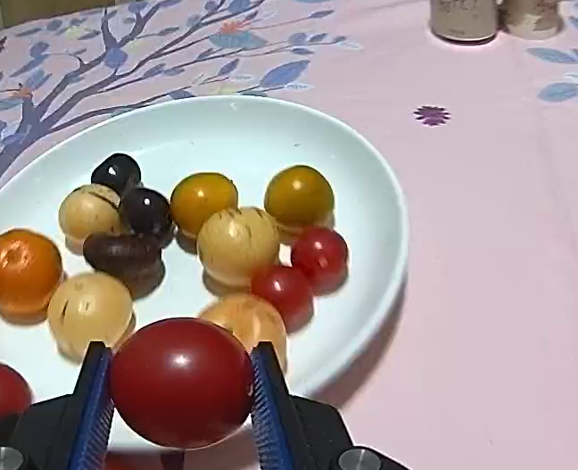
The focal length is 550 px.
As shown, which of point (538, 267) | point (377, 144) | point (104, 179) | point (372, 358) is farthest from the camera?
point (377, 144)

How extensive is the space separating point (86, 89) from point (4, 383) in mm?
396

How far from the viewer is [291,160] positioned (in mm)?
352

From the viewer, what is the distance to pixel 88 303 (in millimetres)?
246

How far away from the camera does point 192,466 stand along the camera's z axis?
0.22m

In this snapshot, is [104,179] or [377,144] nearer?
[104,179]

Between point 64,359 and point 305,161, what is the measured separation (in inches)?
7.42

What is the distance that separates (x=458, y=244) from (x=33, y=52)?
54.8 centimetres

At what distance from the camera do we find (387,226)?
0.908 feet

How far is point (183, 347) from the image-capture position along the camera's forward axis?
0.339 ft

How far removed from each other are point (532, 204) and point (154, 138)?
0.26m

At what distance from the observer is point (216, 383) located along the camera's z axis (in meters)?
0.10

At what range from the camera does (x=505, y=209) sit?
1.024ft

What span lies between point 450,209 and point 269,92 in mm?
196

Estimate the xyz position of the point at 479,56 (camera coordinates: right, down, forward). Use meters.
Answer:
(0.172, -0.152, 0.446)

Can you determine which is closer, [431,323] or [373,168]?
[431,323]

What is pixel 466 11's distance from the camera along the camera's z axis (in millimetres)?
444

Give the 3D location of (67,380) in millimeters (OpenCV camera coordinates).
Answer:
(-108, 74, 250)

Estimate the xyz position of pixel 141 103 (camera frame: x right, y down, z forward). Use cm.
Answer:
(-12.7, -11.5, 45.7)

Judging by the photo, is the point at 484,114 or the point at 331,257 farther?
the point at 484,114

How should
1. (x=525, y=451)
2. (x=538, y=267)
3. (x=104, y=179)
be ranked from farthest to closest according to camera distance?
1. (x=104, y=179)
2. (x=538, y=267)
3. (x=525, y=451)

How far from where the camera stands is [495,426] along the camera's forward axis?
0.22 m

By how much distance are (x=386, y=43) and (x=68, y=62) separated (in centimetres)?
34.0
